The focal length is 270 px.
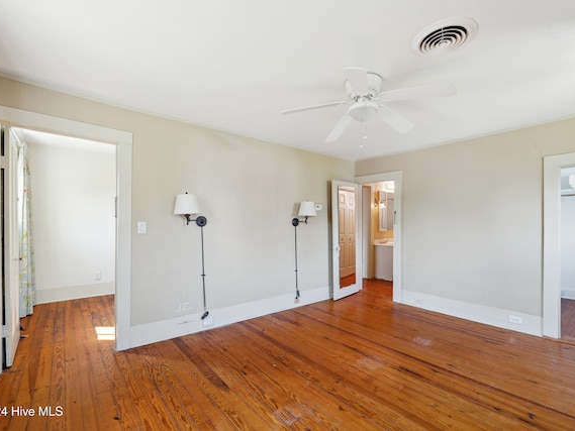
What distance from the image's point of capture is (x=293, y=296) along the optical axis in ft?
13.6

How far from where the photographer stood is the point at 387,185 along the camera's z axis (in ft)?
21.1

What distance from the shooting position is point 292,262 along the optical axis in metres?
4.18

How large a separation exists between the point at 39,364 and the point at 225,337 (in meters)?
1.65

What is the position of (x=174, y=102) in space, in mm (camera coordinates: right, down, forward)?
(-1115, -1120, 2719)

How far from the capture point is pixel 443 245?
12.8 feet

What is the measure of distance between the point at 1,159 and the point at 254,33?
240cm

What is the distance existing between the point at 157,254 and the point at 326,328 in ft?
7.09

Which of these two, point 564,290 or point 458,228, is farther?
point 564,290

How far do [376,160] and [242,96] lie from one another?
3.01m

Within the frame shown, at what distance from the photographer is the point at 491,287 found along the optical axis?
11.3ft

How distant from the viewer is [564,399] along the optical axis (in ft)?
6.44

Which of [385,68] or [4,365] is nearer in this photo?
[385,68]

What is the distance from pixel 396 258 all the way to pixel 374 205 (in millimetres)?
2070

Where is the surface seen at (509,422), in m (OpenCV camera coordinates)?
(1.45, 1.35, 1.74)

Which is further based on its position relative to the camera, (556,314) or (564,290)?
(564,290)

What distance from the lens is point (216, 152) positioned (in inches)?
135

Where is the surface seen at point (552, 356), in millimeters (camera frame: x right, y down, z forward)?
(2582, 1377, 2583)

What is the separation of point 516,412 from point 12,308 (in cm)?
435

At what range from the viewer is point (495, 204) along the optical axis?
3.42 metres

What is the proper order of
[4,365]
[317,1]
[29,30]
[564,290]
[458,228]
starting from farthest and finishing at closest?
[564,290], [458,228], [4,365], [29,30], [317,1]

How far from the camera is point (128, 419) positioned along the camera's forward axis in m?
1.84

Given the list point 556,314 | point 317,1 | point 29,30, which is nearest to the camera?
point 317,1
